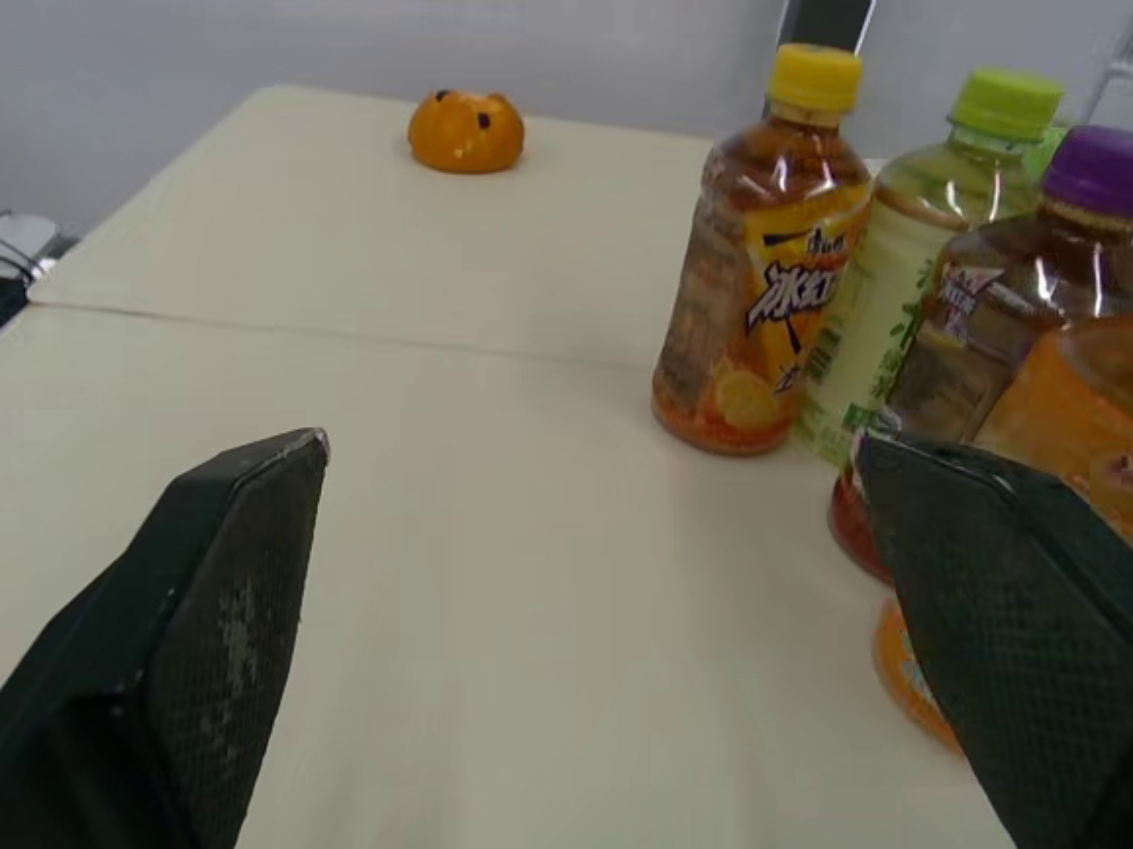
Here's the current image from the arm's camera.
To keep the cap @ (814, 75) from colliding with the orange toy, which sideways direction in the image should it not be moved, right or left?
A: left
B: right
A: left
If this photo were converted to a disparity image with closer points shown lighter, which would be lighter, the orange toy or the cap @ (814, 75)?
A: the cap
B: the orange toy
A: the cap
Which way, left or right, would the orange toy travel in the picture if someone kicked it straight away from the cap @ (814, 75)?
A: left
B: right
A: left
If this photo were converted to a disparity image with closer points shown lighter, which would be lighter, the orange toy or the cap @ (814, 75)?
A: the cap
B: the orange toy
A: the cap
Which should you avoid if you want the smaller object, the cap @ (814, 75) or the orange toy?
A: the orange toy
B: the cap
A: the orange toy
